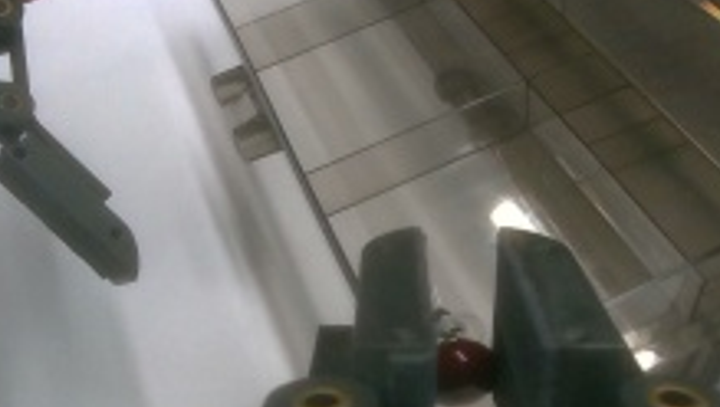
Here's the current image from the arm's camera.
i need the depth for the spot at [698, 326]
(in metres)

around 0.151 m

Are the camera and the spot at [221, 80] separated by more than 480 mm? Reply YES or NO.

NO

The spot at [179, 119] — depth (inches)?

around 10.8 in

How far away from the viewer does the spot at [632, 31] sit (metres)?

around 0.149 m

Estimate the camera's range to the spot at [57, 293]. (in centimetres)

around 22.7 cm

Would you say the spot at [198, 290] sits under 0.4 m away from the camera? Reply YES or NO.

YES

